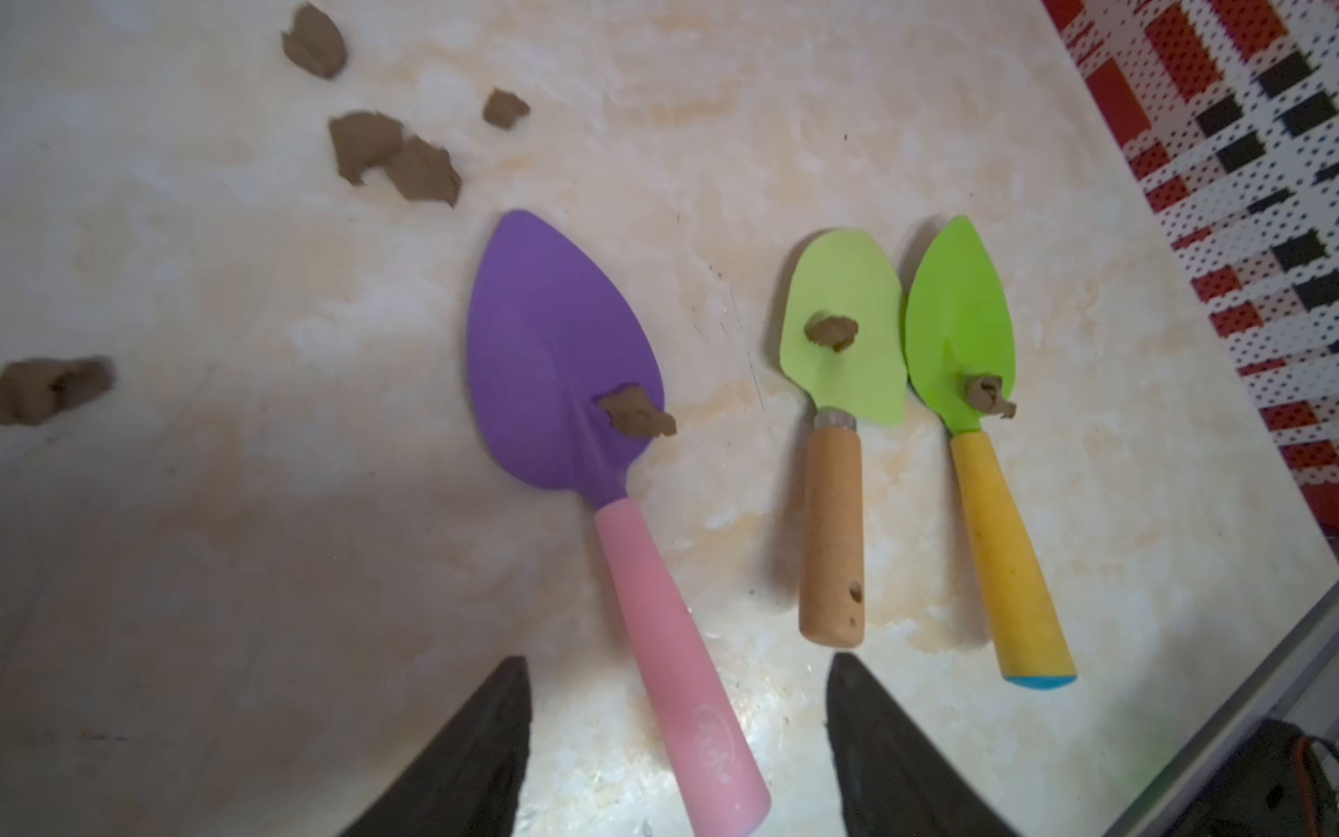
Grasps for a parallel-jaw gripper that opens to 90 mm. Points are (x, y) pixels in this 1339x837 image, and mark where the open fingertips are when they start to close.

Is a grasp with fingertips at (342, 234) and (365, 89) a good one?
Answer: No

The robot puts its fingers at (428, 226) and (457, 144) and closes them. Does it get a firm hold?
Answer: Yes

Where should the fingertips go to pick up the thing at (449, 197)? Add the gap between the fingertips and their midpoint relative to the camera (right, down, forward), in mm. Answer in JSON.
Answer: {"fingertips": [[379, 215], [436, 118]], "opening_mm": 50, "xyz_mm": [-110, -95, 192]}

